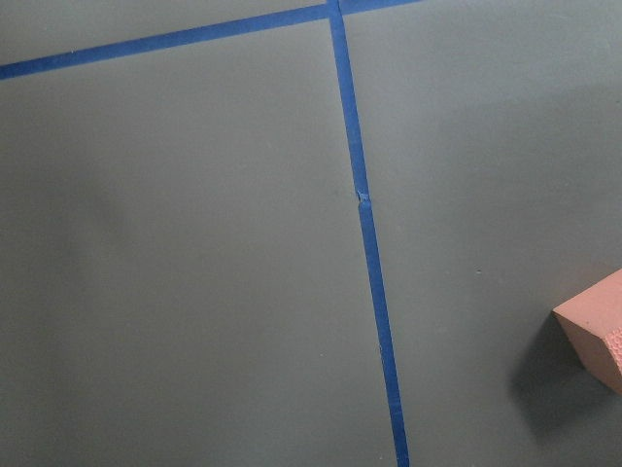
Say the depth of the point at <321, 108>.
~32.4 cm.
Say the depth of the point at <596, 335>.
~29.0 cm.
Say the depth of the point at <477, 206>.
~33.3 cm.
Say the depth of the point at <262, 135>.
~32.7 cm.
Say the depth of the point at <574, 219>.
~33.4 cm.
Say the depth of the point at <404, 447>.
~36.1 cm.
